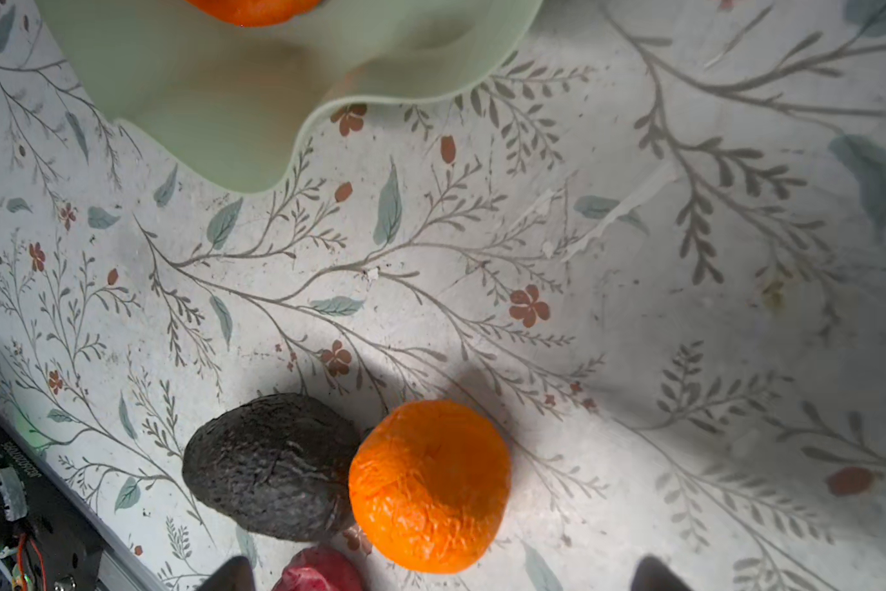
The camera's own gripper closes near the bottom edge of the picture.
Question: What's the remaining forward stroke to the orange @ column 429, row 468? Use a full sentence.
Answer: In the gripper's forward direction, the gap from the tips to the orange @ column 429, row 468 measures 1.5 inches.

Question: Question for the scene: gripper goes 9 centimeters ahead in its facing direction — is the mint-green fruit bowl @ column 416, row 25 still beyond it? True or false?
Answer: True.

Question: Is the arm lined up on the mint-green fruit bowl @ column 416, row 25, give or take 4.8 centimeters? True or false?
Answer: False.

